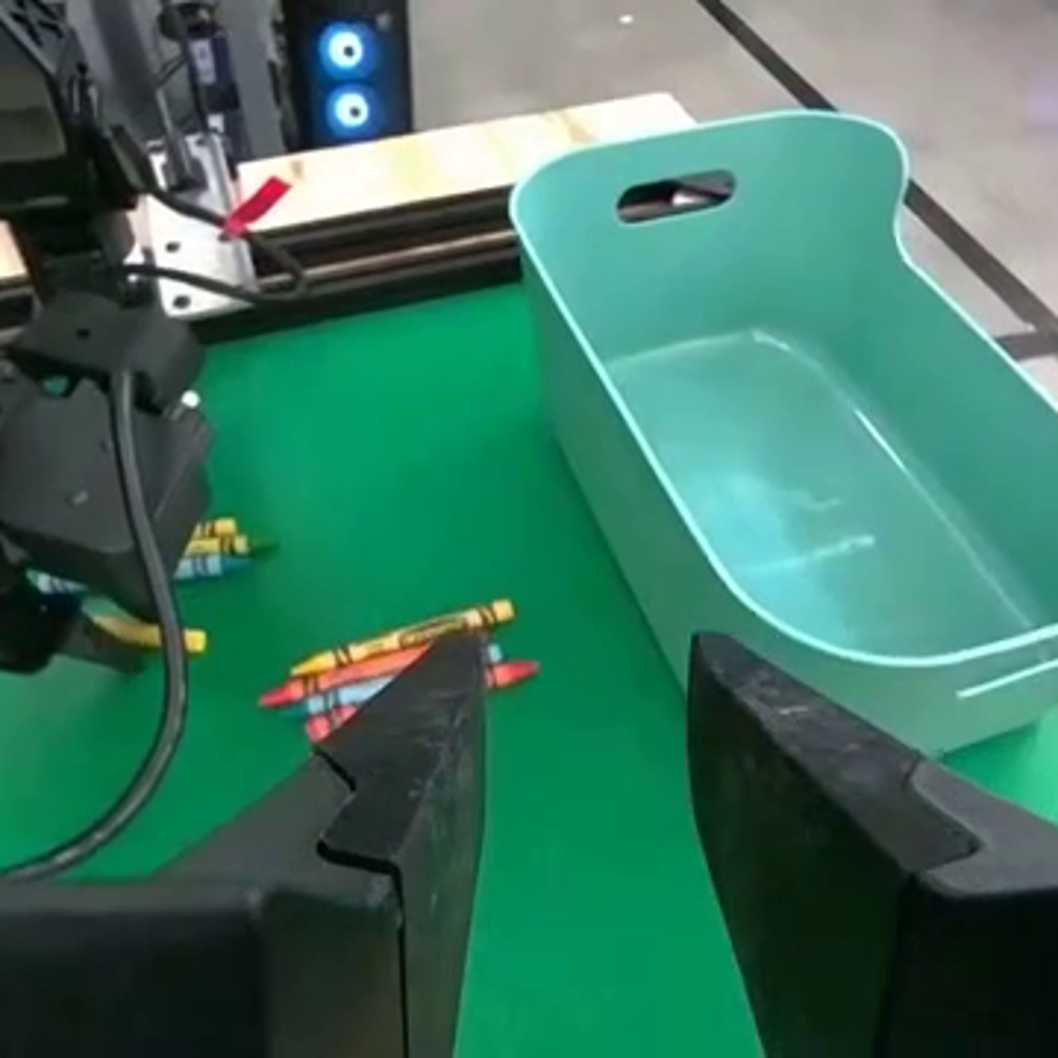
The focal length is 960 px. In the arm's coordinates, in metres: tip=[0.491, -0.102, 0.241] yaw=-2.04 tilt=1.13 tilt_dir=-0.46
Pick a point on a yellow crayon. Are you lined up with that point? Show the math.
Yellow crayon: at (315, 665)
Spot straight below the gripper: below the picture
Error right in the picture ~ -0.094 m
Error up in the picture ~ 0.162 m
Picture right, in the arm's axes = (cos(yaw), sin(yaw)) = (cos(-2.04), sin(-2.04)) = (-0.452, -0.892)
Picture up, in the arm's axes = (-sin(yaw), cos(yaw)) = (0.892, -0.452)
Move = error right * picture right + error up * picture up = -0.094 * (-0.452, -0.892) + 0.162 * (0.892, -0.452) = (0.187, 0.011) m
New position = tip + move = (0.491, -0.102) + (0.187, 0.011) = (0.678, -0.091) m
Distance to move = sqrt(0.187**2 + 0.011**2) = 0.187 m
Lined up (within 0.02 m)? 0.187 >= 0.02, so no
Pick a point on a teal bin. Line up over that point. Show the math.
Teal bin: at (862, 509)
Spot straight below the gripper: below the picture
Error right in the picture ~ 0.142 m
Error up in the picture ~ 0.242 m
Picture right, in the arm's axes = (cos(yaw), sin(yaw)) = (cos(-2.04), sin(-2.04)) = (-0.452, -0.892)
Picture up, in the arm's axes = (-sin(yaw), cos(yaw)) = (0.892, -0.452)
Move = error right * picture right + error up * picture up = 0.142 * (-0.452, -0.892) + 0.242 * (0.892, -0.452) = (0.152, -0.236) m
New position = tip + move = (0.491, -0.102) + (0.152, -0.236) = (0.643, -0.338) m
Distance to move = sqrt(0.152**2 + (-0.236)**2) = 0.281 m
Lined up before moving (within 0.02 m)? 0.281 >= 0.02, so no
